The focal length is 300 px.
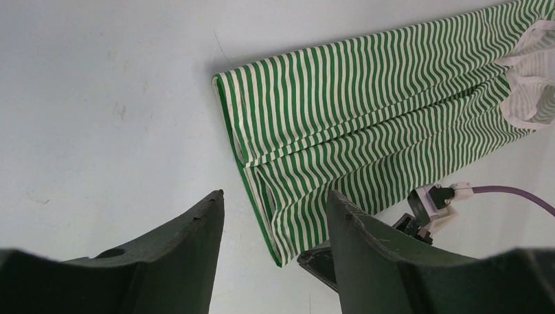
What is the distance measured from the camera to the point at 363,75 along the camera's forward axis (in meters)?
0.33

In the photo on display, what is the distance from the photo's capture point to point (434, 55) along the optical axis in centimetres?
37.3

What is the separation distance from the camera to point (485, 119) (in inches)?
17.69

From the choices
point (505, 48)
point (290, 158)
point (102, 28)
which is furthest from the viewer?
point (505, 48)

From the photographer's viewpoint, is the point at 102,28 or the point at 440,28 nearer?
the point at 102,28

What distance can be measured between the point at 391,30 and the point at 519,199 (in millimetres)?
421

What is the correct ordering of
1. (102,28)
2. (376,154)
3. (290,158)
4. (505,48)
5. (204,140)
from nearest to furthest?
(102,28), (204,140), (290,158), (376,154), (505,48)

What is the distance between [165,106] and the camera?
261 millimetres

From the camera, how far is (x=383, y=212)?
15.18 inches

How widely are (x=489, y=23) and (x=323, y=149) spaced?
316 millimetres

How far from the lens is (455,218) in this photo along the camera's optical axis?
0.46 metres

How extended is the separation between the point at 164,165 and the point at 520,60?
0.54 metres

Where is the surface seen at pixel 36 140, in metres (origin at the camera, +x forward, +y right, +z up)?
(0.227, -0.187, 0.013)

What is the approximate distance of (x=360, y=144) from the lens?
0.34 metres

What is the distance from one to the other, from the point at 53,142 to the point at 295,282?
284mm

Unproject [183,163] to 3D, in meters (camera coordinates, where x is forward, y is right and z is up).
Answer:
(0.275, -0.088, -0.006)

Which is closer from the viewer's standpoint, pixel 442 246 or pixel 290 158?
pixel 290 158

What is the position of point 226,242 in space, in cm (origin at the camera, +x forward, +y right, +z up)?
(30.7, -5.3, -8.9)

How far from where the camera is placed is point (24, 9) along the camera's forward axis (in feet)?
0.69

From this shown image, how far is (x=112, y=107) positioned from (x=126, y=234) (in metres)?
0.11

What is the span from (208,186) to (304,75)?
14.7 centimetres

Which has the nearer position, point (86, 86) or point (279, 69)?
point (86, 86)

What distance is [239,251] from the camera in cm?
31.4
